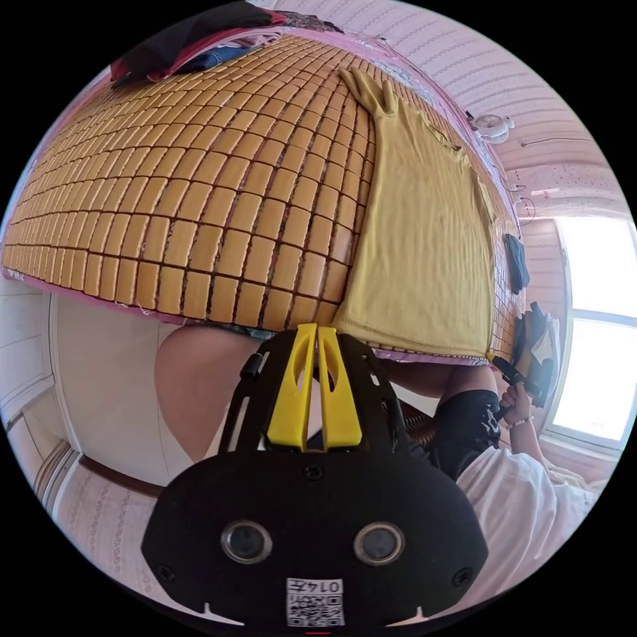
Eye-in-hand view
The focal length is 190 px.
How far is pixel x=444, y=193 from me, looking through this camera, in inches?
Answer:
9.9
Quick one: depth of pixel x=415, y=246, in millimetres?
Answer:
214
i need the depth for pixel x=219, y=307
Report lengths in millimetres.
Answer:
138
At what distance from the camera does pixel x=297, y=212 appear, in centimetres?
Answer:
14.9
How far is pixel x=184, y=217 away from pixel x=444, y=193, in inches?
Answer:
15.9
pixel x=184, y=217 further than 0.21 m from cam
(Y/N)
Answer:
N.
